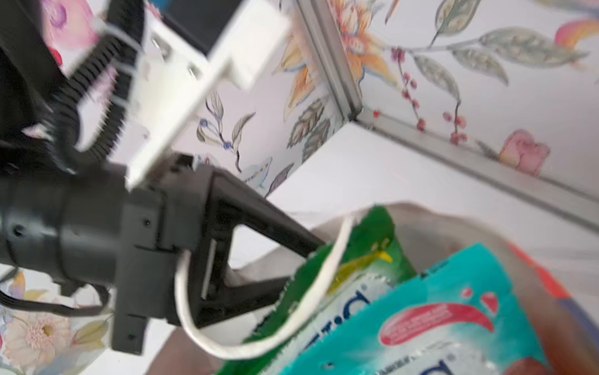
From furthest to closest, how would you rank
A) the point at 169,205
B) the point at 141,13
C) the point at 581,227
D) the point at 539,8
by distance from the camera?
the point at 581,227 → the point at 539,8 → the point at 141,13 → the point at 169,205

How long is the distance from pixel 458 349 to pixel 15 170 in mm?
188

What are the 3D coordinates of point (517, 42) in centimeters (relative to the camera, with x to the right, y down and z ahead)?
(19.4, -12.3, 41.4)

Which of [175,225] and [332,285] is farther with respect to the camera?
[332,285]

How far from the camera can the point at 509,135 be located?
49.4 cm

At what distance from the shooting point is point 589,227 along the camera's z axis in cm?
43.7

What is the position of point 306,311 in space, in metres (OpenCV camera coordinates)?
(0.001, 0.045, 0.144)

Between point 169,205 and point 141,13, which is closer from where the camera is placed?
point 169,205

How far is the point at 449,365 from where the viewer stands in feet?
0.458

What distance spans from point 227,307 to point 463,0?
15.16 inches

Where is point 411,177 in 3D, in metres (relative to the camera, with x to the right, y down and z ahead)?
(0.139, -0.010, 0.541)

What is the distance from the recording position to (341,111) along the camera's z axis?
69.2 centimetres

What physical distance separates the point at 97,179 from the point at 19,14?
0.065m

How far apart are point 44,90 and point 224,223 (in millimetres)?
87

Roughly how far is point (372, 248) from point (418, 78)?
1.410 feet

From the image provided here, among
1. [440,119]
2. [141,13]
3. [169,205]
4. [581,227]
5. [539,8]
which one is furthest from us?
[440,119]

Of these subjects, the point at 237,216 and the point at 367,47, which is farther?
the point at 367,47

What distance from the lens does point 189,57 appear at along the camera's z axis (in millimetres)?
148

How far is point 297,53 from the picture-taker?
2.025 ft

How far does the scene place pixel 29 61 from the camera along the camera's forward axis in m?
0.120

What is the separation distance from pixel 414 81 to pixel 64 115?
0.493 meters

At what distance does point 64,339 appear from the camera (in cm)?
56.2

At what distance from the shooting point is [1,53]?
0.398ft
